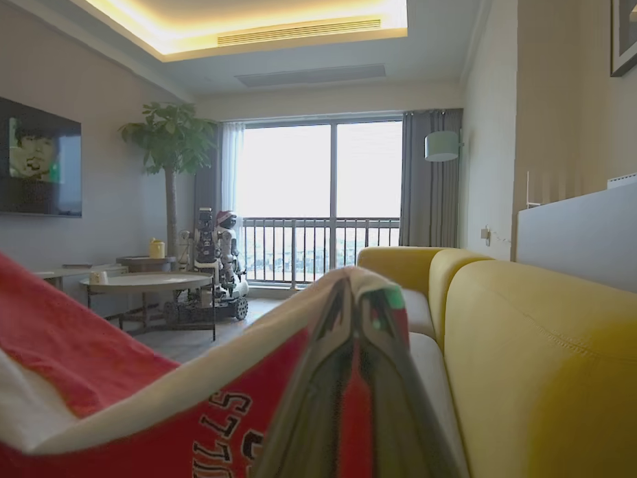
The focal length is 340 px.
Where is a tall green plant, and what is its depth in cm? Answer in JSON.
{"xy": [171, 141], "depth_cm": 320.5}
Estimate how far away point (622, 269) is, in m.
0.757
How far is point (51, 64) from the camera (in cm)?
238.0
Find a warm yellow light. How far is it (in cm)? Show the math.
Location: (235, 17)
Edges: (105, 23), (406, 23)
Span in the image = 406 - 105 = 301 px
True span ~ 239.7 cm
Distance = focal length * true span / span in the image = 340 * 239.7 / 301 = 270.8 cm
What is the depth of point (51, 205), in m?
2.369
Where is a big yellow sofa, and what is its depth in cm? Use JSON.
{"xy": [598, 374], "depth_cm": 36.3}
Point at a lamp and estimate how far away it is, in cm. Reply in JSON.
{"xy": [443, 145], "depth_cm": 306.1}
